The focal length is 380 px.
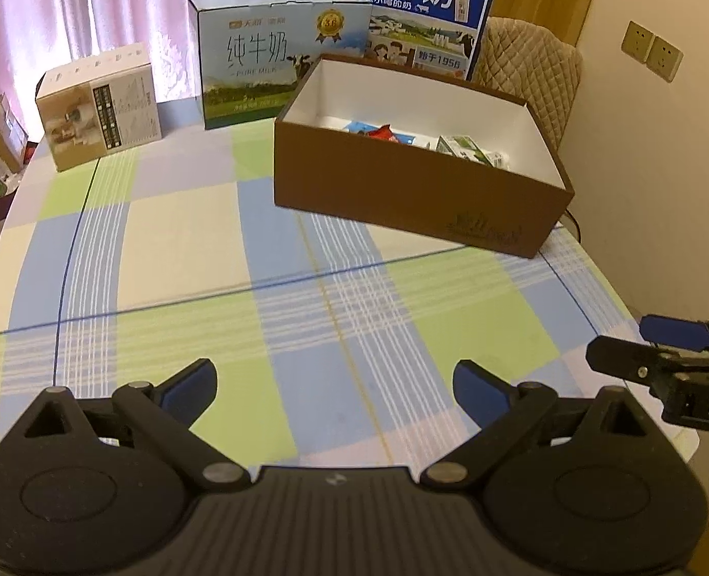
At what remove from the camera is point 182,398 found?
0.362 feet

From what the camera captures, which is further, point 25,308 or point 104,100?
point 104,100

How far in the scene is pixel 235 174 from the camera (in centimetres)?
48.3

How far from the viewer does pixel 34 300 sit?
318 millimetres

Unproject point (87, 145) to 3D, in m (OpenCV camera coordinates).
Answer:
(-0.397, -0.210, 0.440)

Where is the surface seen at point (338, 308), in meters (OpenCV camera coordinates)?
(-0.016, 0.020, 0.383)

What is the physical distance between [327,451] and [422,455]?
0.08 metres

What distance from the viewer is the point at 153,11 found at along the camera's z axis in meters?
0.97

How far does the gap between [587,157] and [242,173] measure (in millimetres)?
930

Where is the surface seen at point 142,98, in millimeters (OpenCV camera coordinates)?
(-304, -272, 441)

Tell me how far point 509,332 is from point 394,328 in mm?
130

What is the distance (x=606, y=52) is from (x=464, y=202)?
80.4 cm

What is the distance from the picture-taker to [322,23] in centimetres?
47.7

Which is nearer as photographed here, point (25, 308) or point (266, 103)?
point (25, 308)

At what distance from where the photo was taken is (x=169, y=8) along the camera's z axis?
1002 millimetres

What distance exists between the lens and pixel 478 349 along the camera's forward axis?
374 millimetres

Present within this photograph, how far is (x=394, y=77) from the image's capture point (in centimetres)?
52.7

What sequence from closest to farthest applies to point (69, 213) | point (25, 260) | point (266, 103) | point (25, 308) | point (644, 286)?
point (25, 308), point (25, 260), point (69, 213), point (266, 103), point (644, 286)

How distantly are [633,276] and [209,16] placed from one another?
3.597 feet

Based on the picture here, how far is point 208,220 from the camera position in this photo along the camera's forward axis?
427 mm

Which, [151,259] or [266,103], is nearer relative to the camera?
[151,259]

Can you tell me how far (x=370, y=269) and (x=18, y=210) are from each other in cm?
51.0

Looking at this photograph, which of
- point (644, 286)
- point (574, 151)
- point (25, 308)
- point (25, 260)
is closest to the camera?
point (25, 308)
